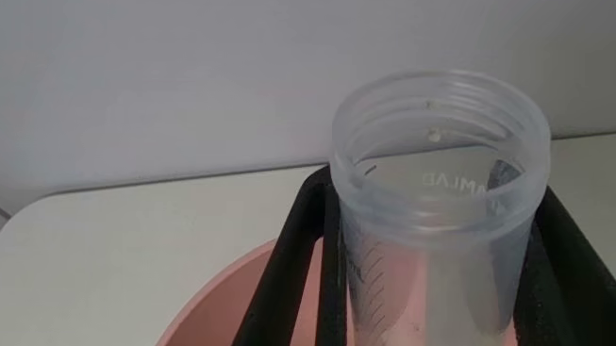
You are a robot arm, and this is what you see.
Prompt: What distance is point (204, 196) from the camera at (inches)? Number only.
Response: 12

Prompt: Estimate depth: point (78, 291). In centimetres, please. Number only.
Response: 29

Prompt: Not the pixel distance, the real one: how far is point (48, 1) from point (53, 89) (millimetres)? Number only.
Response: 47

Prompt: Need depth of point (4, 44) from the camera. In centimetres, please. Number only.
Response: 22

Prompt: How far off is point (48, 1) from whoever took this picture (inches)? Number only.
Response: 8

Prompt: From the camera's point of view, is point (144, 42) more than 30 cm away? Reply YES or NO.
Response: NO.

